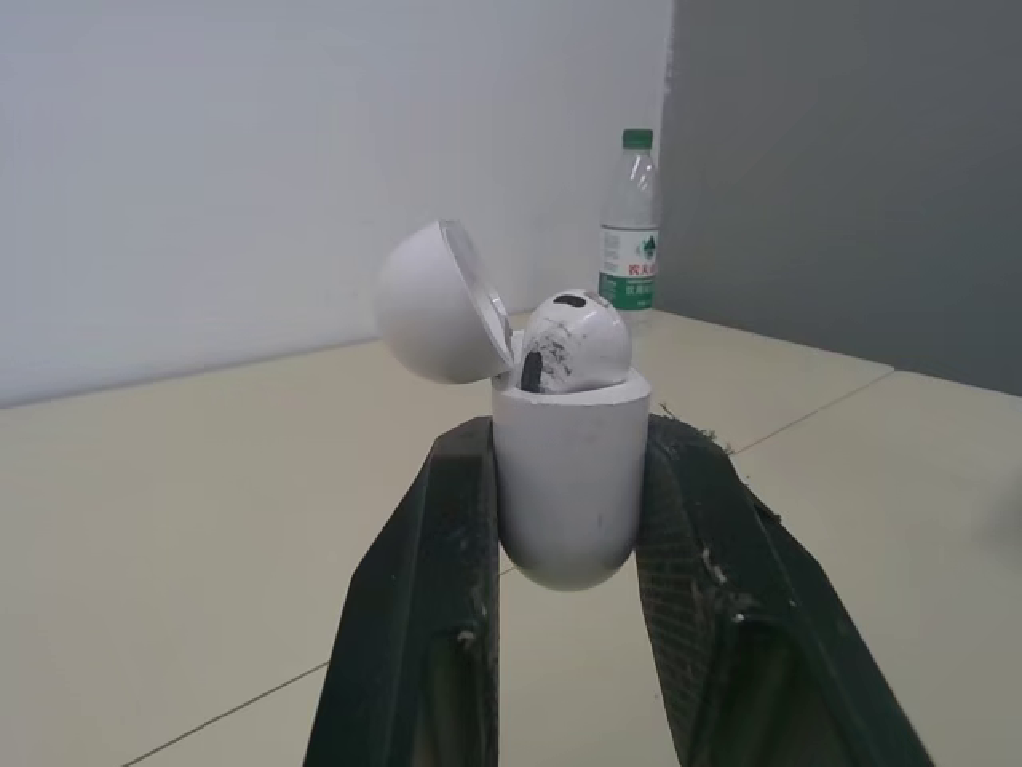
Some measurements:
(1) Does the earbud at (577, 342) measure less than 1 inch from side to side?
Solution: Yes
